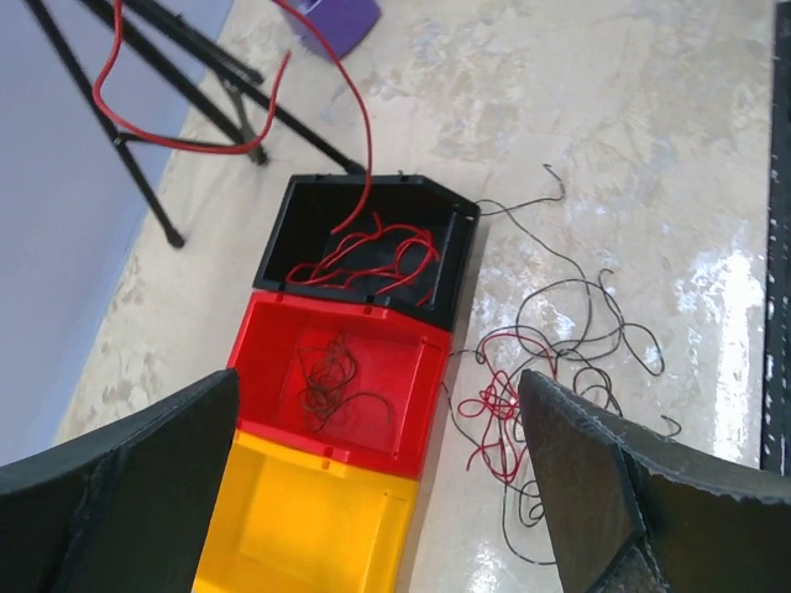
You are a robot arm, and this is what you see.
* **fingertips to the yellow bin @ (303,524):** 13.3 inches
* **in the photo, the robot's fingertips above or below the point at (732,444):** above
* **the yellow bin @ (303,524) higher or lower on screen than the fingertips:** lower
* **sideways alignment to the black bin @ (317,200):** left by 3.0 inches
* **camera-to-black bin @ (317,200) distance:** 19.1 inches
